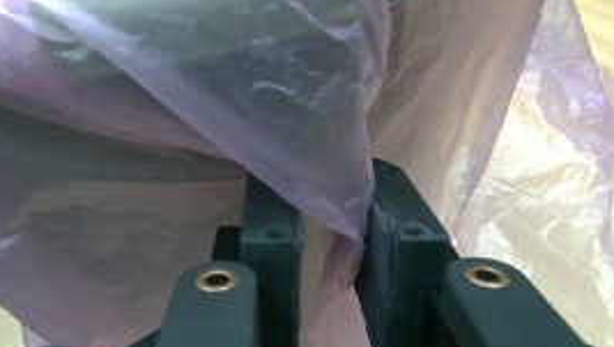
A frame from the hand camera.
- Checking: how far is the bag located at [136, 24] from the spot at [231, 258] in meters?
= 0.039
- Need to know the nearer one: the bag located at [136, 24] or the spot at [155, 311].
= bag located at [136, 24]
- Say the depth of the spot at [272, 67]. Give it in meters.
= 0.075
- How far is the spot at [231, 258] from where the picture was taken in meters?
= 0.081
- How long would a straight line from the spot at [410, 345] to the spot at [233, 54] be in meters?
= 0.053
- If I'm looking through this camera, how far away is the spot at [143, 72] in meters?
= 0.071
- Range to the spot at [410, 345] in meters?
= 0.080
